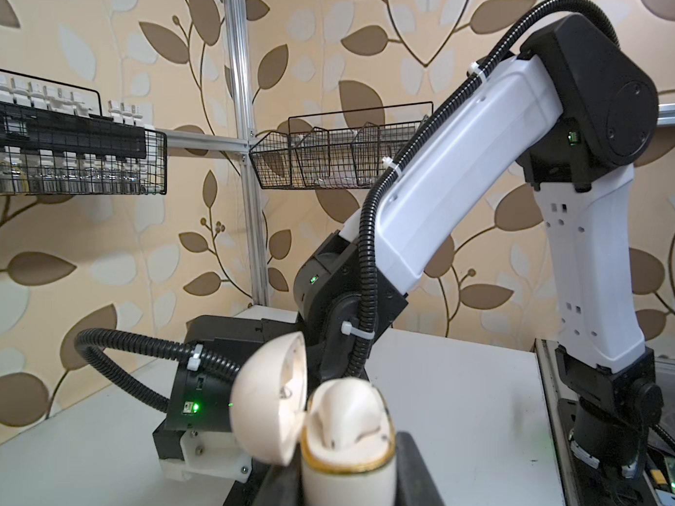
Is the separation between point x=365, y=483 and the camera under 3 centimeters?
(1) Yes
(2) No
(2)
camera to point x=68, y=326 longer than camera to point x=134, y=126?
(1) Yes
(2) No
(1)
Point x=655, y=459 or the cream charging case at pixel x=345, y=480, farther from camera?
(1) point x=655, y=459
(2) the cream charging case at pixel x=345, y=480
(1)
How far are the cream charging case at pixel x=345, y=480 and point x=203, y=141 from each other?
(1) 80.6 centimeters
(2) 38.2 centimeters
(1)
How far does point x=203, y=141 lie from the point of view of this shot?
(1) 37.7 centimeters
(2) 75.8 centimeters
(2)
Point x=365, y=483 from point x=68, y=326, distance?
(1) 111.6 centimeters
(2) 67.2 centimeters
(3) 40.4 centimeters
(2)
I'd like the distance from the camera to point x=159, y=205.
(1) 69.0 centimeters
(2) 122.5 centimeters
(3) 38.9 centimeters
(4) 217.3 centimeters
(1)
